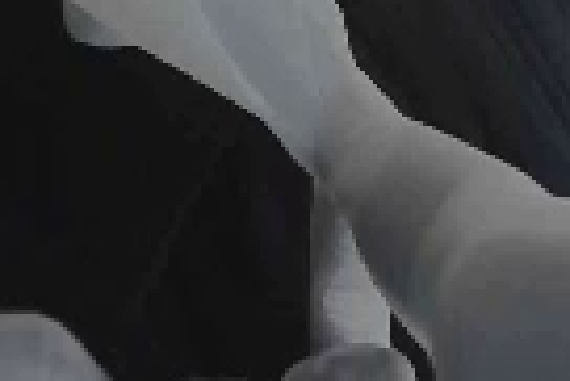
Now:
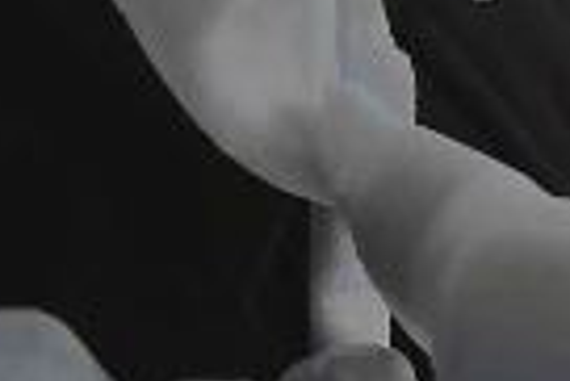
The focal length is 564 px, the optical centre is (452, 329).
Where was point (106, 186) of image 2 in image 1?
[5, 179]
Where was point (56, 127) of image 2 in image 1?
out of view
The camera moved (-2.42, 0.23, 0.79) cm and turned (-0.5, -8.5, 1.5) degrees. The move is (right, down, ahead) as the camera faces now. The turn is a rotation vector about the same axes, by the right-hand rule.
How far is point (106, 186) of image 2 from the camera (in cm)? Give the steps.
Match in image 1: (5, 179)
Lens distortion: too large to triangulate
Depth by eye ≈ 44.6 cm
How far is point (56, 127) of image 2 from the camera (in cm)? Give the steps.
Match in image 1: out of view, so can't triangulate
Depth by eye ≈ 42.2 cm
